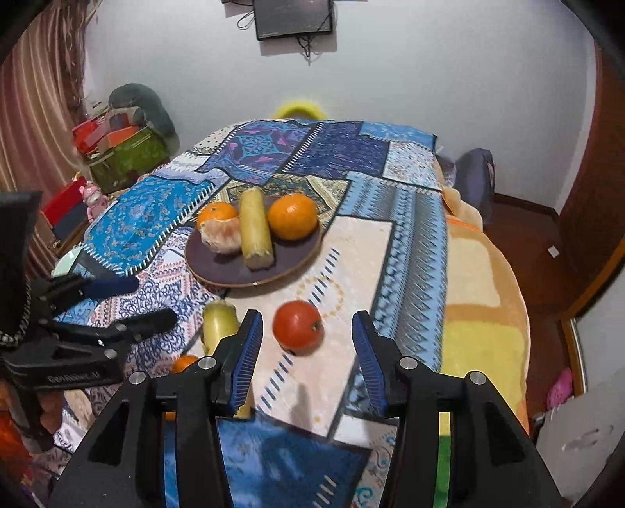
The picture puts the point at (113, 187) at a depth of 118.3 centimeters.
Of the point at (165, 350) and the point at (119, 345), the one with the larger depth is the point at (165, 350).
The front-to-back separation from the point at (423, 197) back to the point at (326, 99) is 71.5 centimeters.
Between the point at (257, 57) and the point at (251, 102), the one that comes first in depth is the point at (257, 57).
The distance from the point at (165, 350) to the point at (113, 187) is 158.8 centimeters.
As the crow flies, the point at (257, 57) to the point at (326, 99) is 46.7 centimeters.
